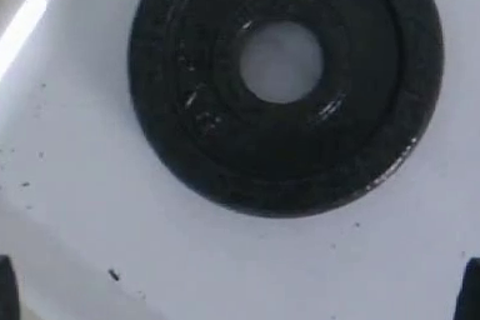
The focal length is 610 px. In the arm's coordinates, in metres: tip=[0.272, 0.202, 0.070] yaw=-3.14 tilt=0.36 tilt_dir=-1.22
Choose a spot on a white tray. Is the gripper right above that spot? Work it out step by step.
White tray: at (39, 170)
Where the gripper would land: (268, 233)
Offset right in the image ≈ -0.076 m
Offset up in the image ≈ 0.017 m
Image right, in the arm's axes = (cos(yaw), sin(yaw)) = (cos(-3.14), sin(-3.14)) = (-1.000, -0.002)
Image up, in the arm's axes = (-sin(yaw), cos(yaw)) = (0.002, -1.000)
Move = offset right × image right + offset up × image up = -0.076 × (-1.000, -0.002) + 0.017 × (0.002, -1.000) = (0.076, -0.017) m
Target = tip + move = (0.272, 0.202) + (0.076, -0.017) = (0.348, 0.185) m
Distance to move = √(0.076² + (-0.017)²) = 0.078 m
Lined up (within 0.02 m)? 0.078 ≥ 0.02, so no
